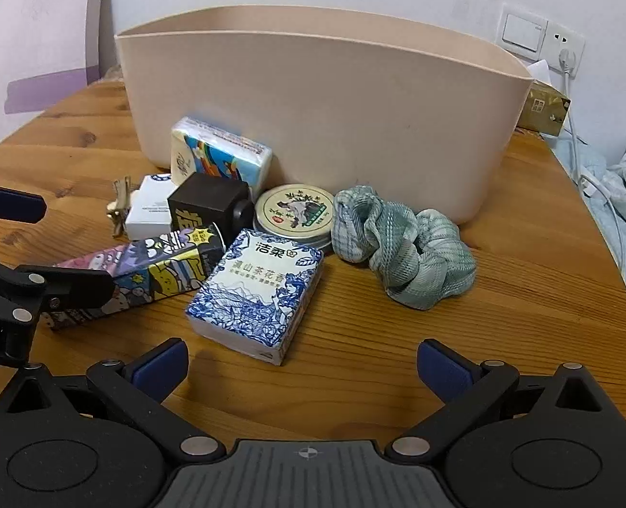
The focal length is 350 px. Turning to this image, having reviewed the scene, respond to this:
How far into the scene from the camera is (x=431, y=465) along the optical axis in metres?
0.054

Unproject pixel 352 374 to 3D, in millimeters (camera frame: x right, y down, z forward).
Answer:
(19, 57, 163)

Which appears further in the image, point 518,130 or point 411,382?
point 518,130

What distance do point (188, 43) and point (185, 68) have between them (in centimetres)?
1.8

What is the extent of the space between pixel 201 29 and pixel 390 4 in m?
0.372

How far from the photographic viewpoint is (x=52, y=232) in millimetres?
220

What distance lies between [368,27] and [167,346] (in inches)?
13.90

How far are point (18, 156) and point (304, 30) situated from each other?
0.367 meters

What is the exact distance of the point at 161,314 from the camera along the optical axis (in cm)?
17.9

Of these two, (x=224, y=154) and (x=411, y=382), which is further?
(x=224, y=154)

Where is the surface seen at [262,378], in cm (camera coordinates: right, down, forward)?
(-2.3, 5.8, 15.8)

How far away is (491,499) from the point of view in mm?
40

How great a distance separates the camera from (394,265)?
166 mm

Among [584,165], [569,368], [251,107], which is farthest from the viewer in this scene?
[584,165]

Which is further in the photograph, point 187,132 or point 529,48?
point 529,48

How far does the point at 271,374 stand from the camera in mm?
160

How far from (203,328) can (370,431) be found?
90 mm

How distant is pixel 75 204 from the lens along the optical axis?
24.5 centimetres

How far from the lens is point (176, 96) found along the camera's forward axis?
8.40 inches

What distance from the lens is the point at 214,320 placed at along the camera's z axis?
154 millimetres

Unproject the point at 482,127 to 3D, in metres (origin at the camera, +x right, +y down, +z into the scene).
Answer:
(0.094, -0.071, 0.176)

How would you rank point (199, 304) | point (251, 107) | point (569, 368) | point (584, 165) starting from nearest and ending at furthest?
1. point (569, 368)
2. point (199, 304)
3. point (251, 107)
4. point (584, 165)

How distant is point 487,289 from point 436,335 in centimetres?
5.6
